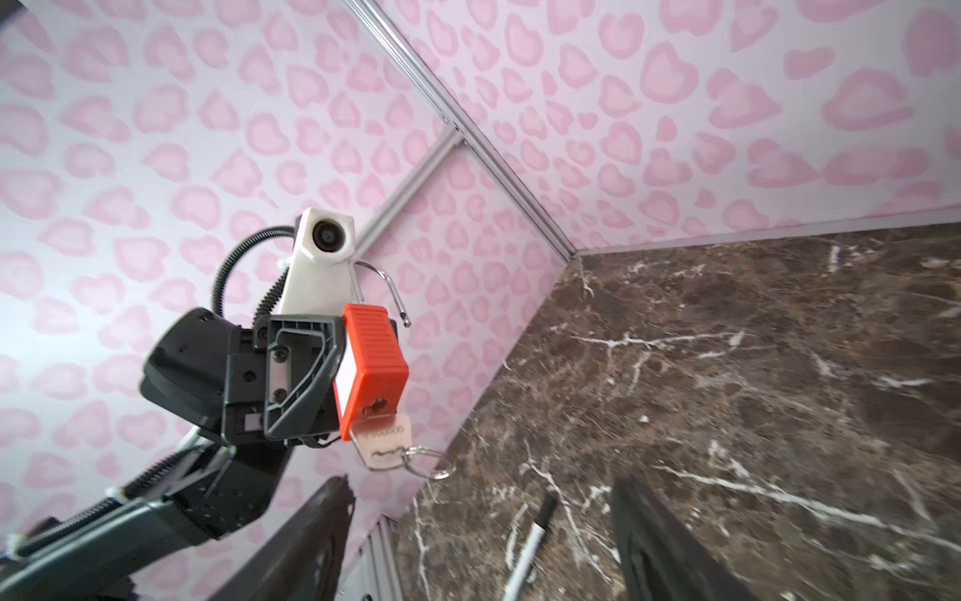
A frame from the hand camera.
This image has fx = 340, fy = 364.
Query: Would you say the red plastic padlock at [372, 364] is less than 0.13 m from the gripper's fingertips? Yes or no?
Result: Yes
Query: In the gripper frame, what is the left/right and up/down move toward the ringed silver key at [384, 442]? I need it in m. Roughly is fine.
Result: 0.04 m left; 0.03 m down
